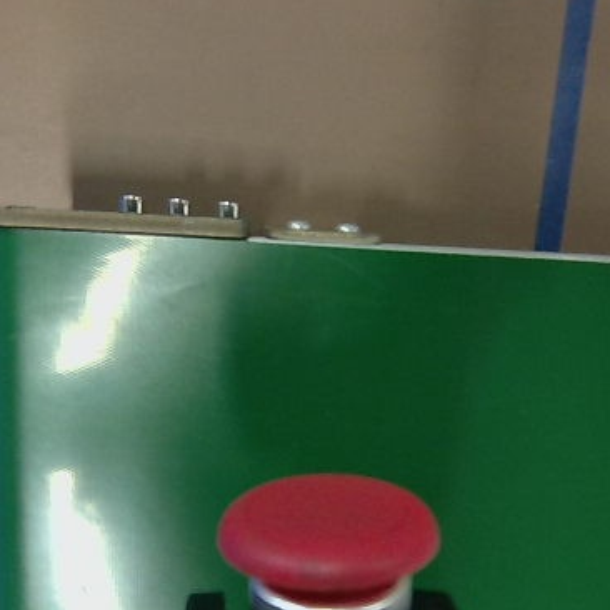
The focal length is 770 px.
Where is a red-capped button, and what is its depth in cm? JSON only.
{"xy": [329, 539], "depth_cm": 14.1}
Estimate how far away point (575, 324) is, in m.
0.232
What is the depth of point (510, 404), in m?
0.237
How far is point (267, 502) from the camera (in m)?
0.154
